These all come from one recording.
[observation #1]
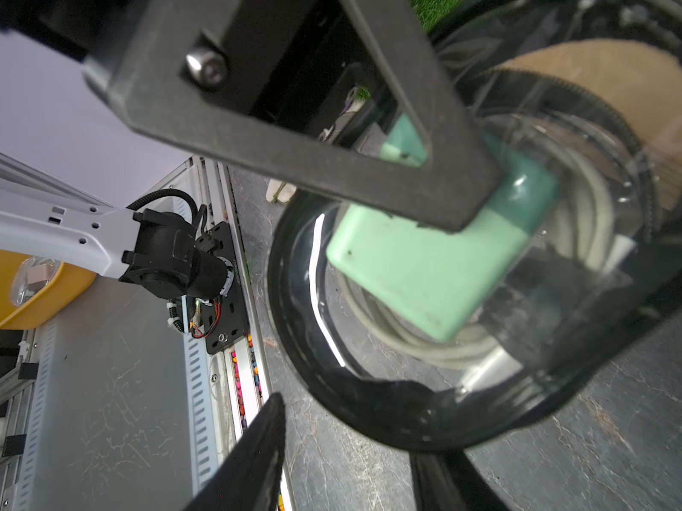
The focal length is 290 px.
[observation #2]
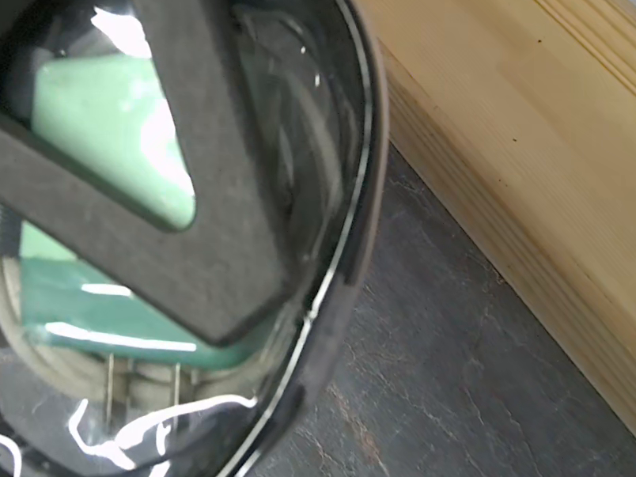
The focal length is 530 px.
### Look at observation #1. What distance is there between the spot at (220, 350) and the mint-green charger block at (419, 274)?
About 41.5 cm.

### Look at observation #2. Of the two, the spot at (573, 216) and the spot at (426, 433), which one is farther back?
The spot at (573, 216).

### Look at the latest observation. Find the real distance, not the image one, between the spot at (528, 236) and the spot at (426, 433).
About 14.8 cm.

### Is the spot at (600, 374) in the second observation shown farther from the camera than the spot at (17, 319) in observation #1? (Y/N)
N.

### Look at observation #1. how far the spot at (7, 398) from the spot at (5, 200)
About 58.3 cm.

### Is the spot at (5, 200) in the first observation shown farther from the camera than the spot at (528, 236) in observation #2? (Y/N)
N.

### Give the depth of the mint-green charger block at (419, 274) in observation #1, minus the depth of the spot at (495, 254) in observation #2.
-39.0 cm.

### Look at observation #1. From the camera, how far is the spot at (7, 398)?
About 59.3 cm.

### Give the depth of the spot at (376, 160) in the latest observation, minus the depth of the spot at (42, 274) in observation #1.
-52.9 cm.

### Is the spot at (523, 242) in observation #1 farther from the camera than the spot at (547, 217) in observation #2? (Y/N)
N.

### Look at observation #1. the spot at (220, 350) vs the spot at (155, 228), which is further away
The spot at (220, 350).

